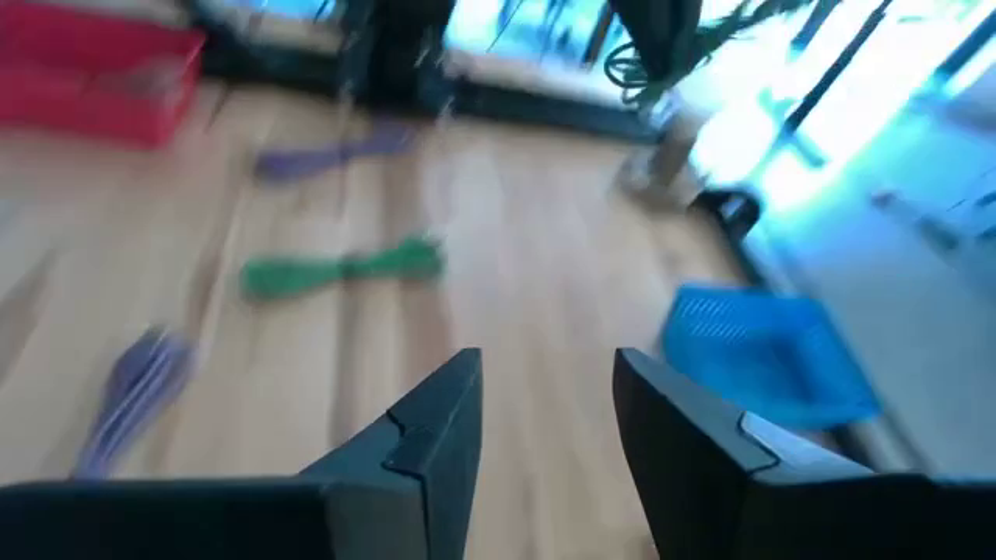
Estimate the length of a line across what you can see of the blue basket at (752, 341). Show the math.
Real span ≈ 16.6 cm
Opposite edges: (663, 341), (863, 373)
Span in the image = √((863 − 663)² + (373 − 341)²) = 203 px
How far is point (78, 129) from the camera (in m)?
0.417
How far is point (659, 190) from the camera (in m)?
0.583
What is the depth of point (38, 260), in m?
0.346
